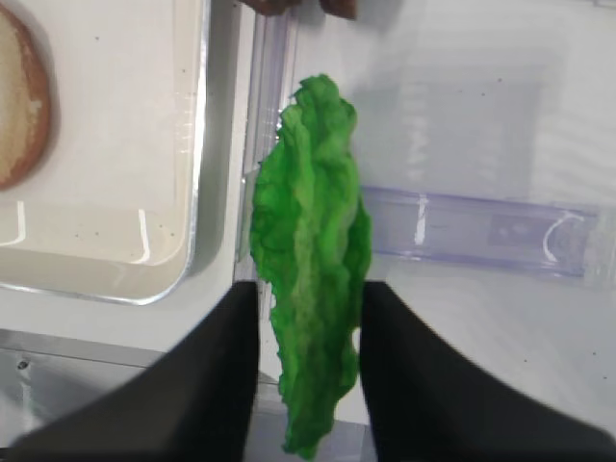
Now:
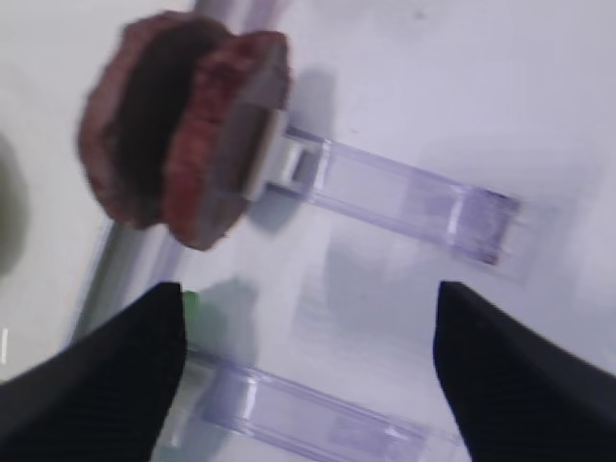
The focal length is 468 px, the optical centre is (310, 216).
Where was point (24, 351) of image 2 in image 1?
[131, 230]
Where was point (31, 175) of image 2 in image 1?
[81, 29]
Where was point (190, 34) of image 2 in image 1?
out of view
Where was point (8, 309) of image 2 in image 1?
[99, 189]
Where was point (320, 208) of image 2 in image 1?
out of view
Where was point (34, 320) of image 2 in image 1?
[132, 193]
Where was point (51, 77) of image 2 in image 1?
out of view
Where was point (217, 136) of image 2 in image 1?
out of view
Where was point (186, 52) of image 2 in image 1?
out of view
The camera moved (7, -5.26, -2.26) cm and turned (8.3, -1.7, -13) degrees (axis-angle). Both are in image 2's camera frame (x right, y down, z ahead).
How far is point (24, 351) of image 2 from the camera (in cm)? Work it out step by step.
Match in image 1: (131, 230)
Lens distortion: small
Without the rotation = (131, 230) rotated by (-8.3, 1.7, 13) degrees = (139, 258)
Shift in x = 139 − 24 = 115 px
Pixels from centre = 139 − 310 = -171 px
Depth = (focal length × move right − pixels from centre × move ahead) ÷ shift = (468 × 7 − (-171) × (-2.26)) ÷ 115 = (3276 − 386.46) ÷ 115 = 2889.54 ÷ 115 = 25.1 cm
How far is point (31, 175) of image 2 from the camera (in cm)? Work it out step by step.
Match in image 1: (81, 29)
Lens distortion: small
Without the rotation = (81, 29) rotated by (-8.3, 1.7, 13) degrees = (146, 64)
Shift in x = 146 − 31 = 115 px
Pixels from centre = 146 − 310 = -164 px
Depth = (focal length × move right − pixels from centre × move ahead) ÷ shift = (468 × 7 − (-164) × (-2.26)) ÷ 115 = (3276 − 370.64) ÷ 115 = 2905.36 ÷ 115 = 25.3 cm
